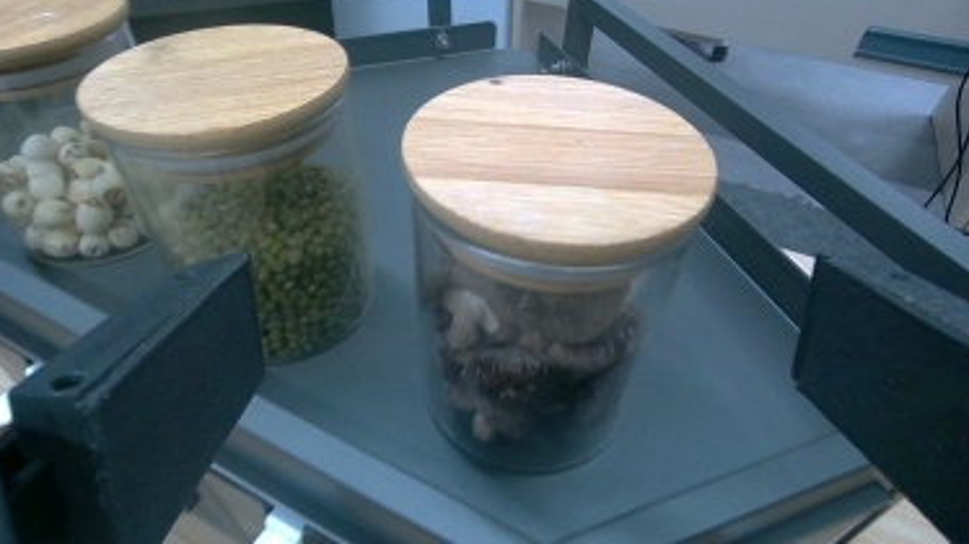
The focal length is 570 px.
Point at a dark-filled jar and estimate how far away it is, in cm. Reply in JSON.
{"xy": [553, 312], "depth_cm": 10.8}
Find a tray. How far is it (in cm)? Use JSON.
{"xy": [747, 351], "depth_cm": 18.3}
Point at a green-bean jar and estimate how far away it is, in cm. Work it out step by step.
Pixel: (247, 195)
Edges: (137, 205), (361, 182)
Size in the image = sqrt((361 - 137)^2 + (205 - 182)^2) = 225 px
Actual size: about 5.6 cm
Depth = focal length * actual size / size in the image = 570 * 5.6 / 225 = 14.2 cm
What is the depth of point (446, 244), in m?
0.108
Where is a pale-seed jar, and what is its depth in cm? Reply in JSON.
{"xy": [34, 128], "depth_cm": 16.8}
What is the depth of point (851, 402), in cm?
7.9
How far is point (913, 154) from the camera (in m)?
1.587
